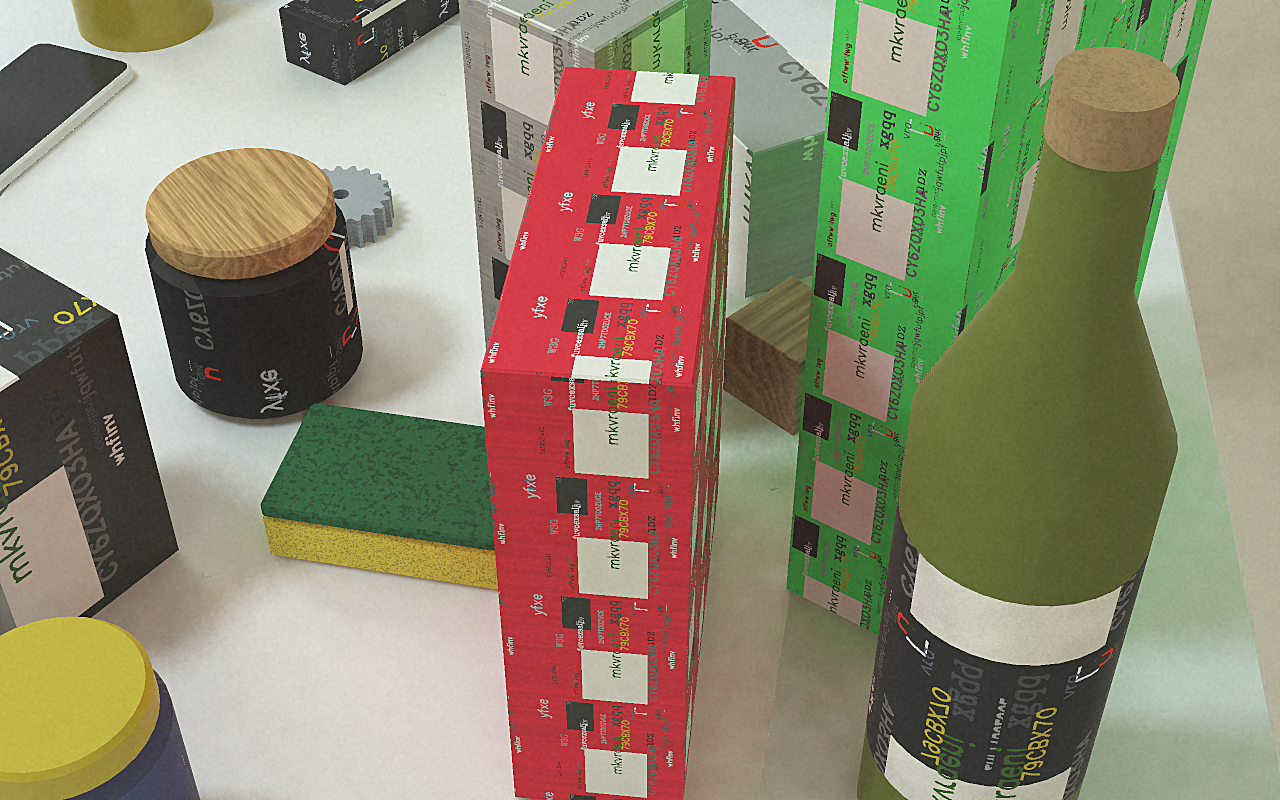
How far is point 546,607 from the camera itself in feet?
1.816

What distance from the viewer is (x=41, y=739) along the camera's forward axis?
521 millimetres

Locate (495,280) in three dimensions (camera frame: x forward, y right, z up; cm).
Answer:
(73.8, -6.1, 5.1)

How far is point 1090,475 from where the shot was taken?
0.469m

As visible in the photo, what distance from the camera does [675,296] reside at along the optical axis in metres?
0.512

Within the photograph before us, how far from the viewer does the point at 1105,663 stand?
20.82 inches

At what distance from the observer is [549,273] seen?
1.708 feet

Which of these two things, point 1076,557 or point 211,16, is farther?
point 211,16

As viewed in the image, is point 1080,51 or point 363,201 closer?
point 1080,51

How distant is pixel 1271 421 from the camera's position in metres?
2.046

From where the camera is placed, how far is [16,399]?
1.996ft

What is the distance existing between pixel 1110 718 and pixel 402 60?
566 mm

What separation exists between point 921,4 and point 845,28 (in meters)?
0.029

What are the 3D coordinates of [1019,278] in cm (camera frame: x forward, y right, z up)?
(46.1, 10.1, 3.2)

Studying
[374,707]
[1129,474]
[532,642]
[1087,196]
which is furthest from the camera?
[374,707]

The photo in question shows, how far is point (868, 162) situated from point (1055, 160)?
123 mm

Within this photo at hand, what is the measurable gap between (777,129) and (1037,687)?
0.352 m

